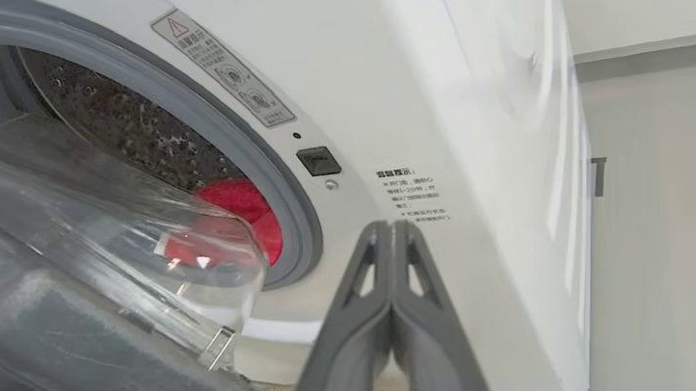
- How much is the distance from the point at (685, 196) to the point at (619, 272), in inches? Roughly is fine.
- Close to 6 inches.
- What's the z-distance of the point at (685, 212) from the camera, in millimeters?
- Around 626 millimeters.
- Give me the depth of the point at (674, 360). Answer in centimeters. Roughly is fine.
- It's roughly 51 centimeters from the lens.
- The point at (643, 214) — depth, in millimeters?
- The camera is 659 millimeters from the point at (643, 214).
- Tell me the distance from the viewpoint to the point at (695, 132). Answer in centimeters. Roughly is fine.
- Roughly 71 centimeters.
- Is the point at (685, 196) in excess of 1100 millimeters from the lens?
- no
